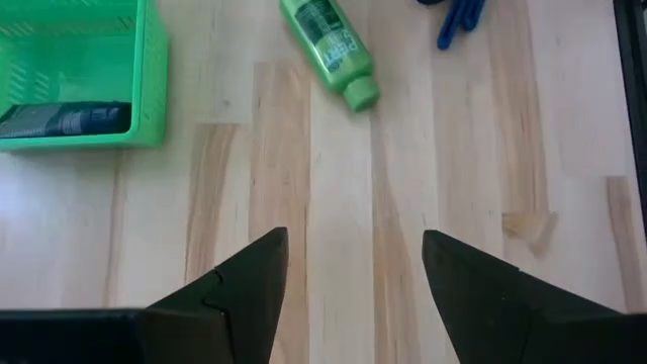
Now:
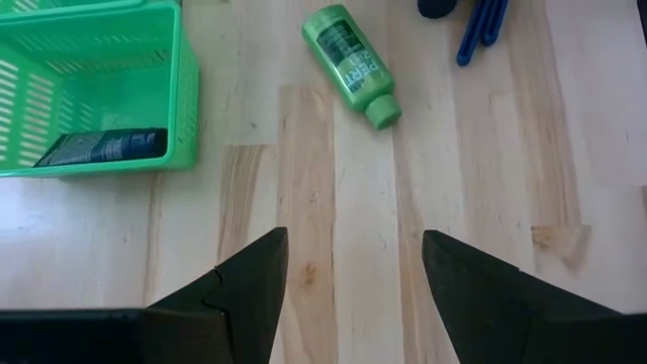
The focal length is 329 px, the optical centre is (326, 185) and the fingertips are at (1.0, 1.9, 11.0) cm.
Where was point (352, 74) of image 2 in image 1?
[330, 53]
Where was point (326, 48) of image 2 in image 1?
[304, 24]
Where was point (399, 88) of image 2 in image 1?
[378, 70]
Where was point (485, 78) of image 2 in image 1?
[464, 63]
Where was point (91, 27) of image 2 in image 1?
out of view
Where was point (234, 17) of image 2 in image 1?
out of view
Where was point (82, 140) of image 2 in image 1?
[36, 111]
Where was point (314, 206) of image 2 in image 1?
[289, 189]
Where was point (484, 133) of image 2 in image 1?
[461, 120]
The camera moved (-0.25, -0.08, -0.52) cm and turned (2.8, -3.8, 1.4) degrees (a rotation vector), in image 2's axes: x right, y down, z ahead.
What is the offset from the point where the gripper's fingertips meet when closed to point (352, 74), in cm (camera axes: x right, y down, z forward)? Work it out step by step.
Match in image 1: (330, 53)
Lens distortion: small
Corrected for the turn = (330, 53) rotated by (-2.8, 3.8, -1.4) degrees = (349, 71)
Shift in x = 349 − 352 = -3 px, too small to triangulate
Depth ≈ 22.9 cm
Right of the camera = (x − centre x) × depth / focal length = (352 − 326) × 22.9 / 329 = 1.8 cm
Down from the camera = (y − centre y) × depth / focal length = (74 − 185) × 22.9 / 329 = -7.7 cm
Offset = (right, down, depth) − fingertips = (1.8, -7.7, 22.9) − (1.0, 1.9, 11.0) = (0.8, -9.6, 11.9) cm
Would closing now pinch that exact spot? no
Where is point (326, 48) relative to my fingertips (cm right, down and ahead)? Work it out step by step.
Match in image 1: (304, 24)
Lens distortion: small
Corrected for the turn = (304, 24) rotated by (-2.8, 3.8, -1.4) degrees = (322, 44)
Shift in x = 322 − 326 = -4 px, too small to triangulate
Depth ≈ 23.6 cm
Right of the camera = (x − centre x) × depth / focal length = (326 − 326) × 23.6 / 329 = 0.0 cm
Down from the camera = (y − centre y) × depth / focal length = (48 − 185) × 23.6 / 329 = -9.8 cm
Offset = (right, down, depth) − fingertips = (0.0, -9.8, 23.6) − (1.0, 1.9, 11.0) = (-1.0, -11.7, 12.6) cm
Would closing now pinch that exact spot? no
